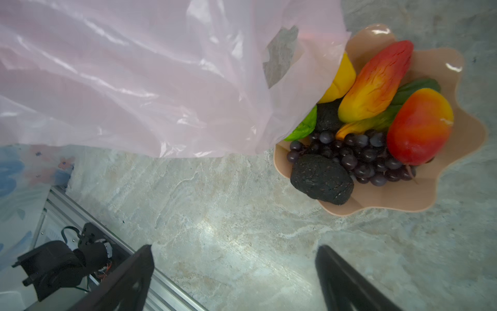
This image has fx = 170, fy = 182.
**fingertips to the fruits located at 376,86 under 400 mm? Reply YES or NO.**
YES

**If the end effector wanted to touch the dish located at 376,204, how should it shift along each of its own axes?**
Move 19.1 cm right, 7.6 cm down and 12.7 cm forward.

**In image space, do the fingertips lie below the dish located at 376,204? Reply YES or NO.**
YES.

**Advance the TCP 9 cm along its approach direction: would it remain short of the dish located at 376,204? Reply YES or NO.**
YES

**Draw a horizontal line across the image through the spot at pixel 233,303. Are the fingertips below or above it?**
The fingertips appear above the spot at pixel 233,303 in the image.

